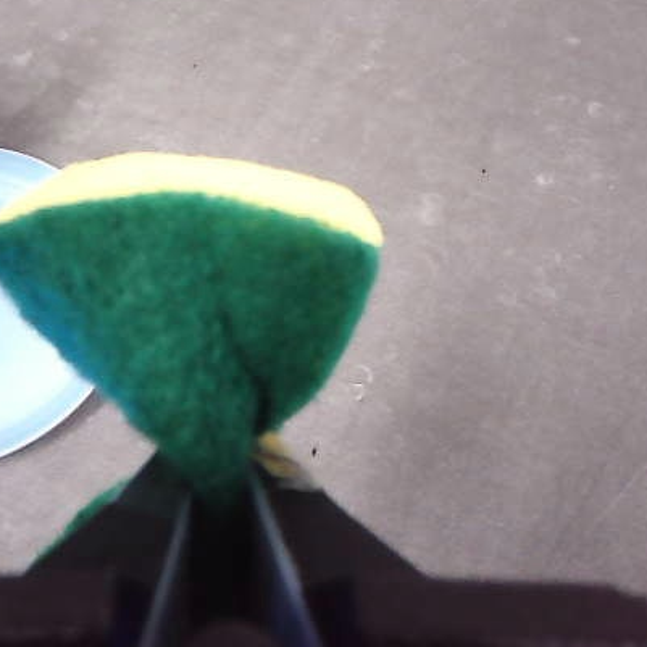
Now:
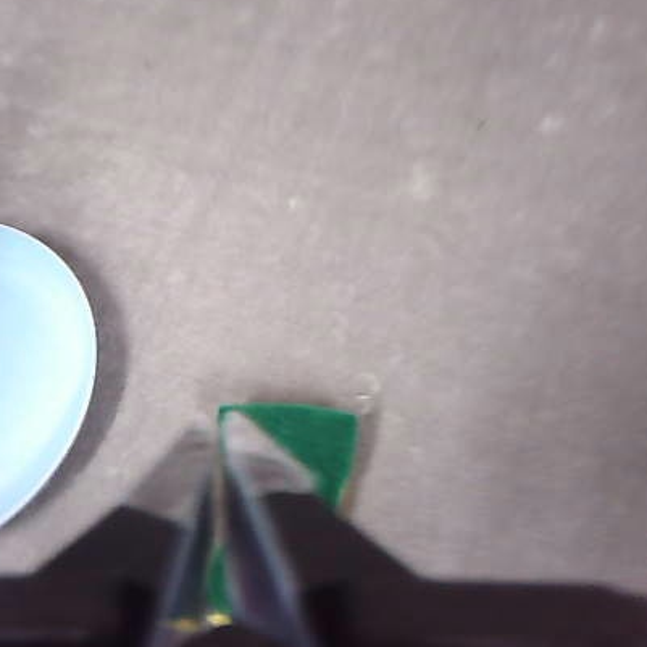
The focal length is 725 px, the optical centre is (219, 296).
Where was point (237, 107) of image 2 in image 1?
[273, 117]
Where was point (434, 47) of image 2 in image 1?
[452, 98]
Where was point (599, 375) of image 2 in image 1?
[563, 396]
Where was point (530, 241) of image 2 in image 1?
[516, 275]
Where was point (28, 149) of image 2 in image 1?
[74, 119]
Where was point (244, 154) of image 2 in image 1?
[274, 158]
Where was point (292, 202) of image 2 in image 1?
hidden
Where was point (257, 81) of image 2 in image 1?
[293, 98]
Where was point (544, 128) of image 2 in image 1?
[538, 183]
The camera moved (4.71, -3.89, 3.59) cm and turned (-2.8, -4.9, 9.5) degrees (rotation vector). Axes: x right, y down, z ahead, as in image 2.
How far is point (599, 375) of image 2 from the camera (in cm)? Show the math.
In image 1: (563, 396)
Lens distortion: small
Corrected for the turn = (563, 396) rotated by (2.8, 4.9, -9.5) degrees = (650, 298)
Disparity in y = 298 - 375 = -77 px
Pixels from centre = 298 - 296 = 2 px
Depth = (focal length × move down - pixels from centre × move ahead) / disparity = (725 × (-3.89) - 2 × 3.59) / (-77) = (-2820.25 - 7.18) / (-77) = -2827.43 / (-77) = 36.7 cm
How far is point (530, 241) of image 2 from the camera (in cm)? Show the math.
In image 1: (516, 275)
Lens distortion: small
Corrected for the turn = (516, 275) rotated by (2.8, 4.9, -9.5) degrees = (581, 182)
Disparity in y = 182 - 241 = -59 px
Pixels from centre = 182 - 296 = -114 px
Depth = (focal length × move down - pixels from centre × move ahead) / disparity = (725 × (-3.89) - (-114) × 3.59) / (-59) = (-2820.25 - (-409.26)) / (-59) = -2410.99 / (-59) = 40.9 cm
